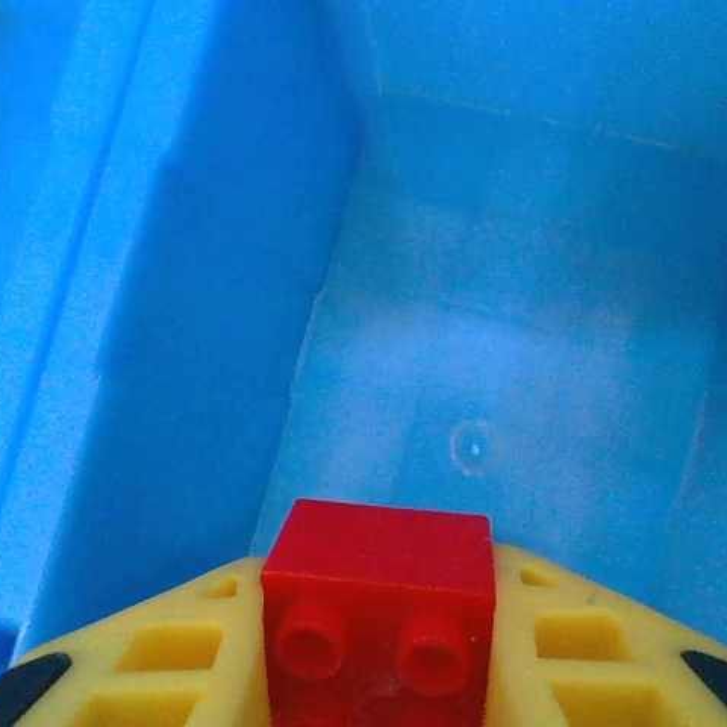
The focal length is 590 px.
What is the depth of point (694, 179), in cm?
18.7
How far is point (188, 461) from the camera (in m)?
0.132
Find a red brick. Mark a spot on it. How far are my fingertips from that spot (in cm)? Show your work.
Where the fingertips would meet: pixel (373, 588), depth ~ 9.3 cm
Red brick: pixel (377, 576), depth ~ 7.3 cm
Ahead = object depth - fingertip depth = 7.3 - 9.3 = -2.0 cm
Right of the fingertips ~ 0.0 cm
Down from the fingertips ~ -0.9 cm
Straight-line distance = sqrt(ahead**2 + right**2 + down**2) = sqrt((-2.0)**2 + 0.0**2 + (-0.9)**2) = 2.2 cm
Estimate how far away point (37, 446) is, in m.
0.092
